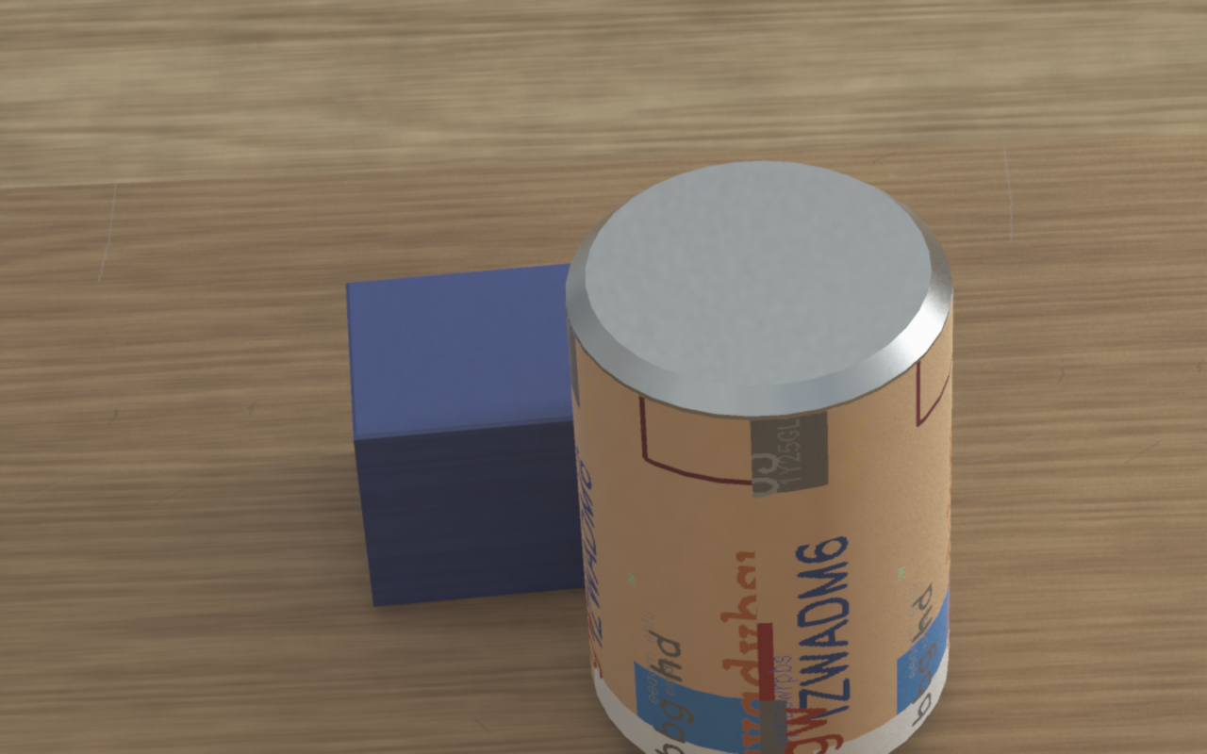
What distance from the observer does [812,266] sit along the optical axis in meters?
0.78

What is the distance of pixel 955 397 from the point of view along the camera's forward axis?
918 mm

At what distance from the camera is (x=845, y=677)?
810 millimetres

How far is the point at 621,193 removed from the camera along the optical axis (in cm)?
97.7

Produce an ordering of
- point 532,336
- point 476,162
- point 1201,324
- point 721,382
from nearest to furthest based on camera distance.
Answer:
point 721,382 → point 532,336 → point 1201,324 → point 476,162

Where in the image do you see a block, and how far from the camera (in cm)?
(465, 434), 84.5 cm

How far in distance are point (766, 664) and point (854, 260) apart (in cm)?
8.2

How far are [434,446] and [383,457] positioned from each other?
11 mm

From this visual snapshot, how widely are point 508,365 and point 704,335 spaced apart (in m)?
0.10

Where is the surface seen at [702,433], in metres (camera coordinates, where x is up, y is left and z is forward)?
(-0.010, -0.018, 0.765)

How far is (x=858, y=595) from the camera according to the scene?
796 mm

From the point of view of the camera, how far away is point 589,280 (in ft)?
2.57

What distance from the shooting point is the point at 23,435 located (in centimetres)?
92.3

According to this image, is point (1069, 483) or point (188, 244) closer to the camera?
point (1069, 483)

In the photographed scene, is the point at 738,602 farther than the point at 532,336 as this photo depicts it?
No

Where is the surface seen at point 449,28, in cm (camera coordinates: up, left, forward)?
(18.3, 8.1, 216.0)

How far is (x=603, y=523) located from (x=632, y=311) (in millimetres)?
49

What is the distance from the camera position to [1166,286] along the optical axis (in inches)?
37.11
